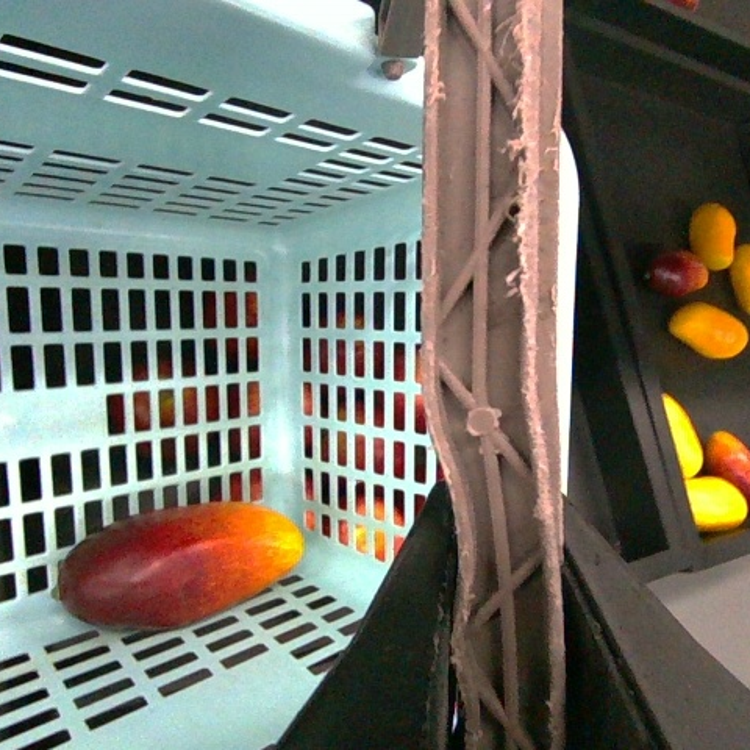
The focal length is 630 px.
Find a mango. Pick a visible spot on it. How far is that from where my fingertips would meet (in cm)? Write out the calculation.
Where the fingertips would meet: pixel (482, 515), depth ≈ 10.2 cm
Mango: pixel (180, 564), depth ≈ 30.2 cm
Ahead = object depth - fingertip depth = 30.2 - 10.2 = 20.0 cm
Right of the fingertips ≈ -12.9 cm
Down from the fingertips ≈ 6.7 cm
Total distance = √(ahead² + right² + down²) = √(20.0² + (-12.9)² + 6.7²) = 24.7 cm
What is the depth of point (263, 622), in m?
0.307
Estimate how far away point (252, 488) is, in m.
0.370
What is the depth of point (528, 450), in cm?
7.4
